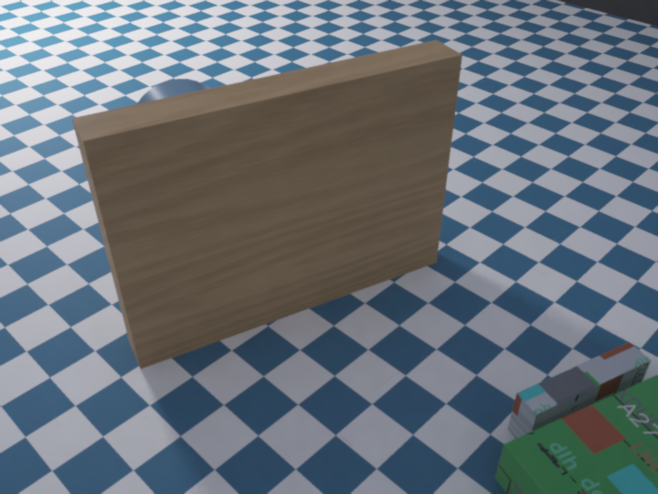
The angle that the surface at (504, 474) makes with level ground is 90 deg.
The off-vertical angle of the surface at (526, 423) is 0 deg.
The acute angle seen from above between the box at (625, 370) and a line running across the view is 27 deg.
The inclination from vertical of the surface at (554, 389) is 90 deg.
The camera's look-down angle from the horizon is 38 deg.
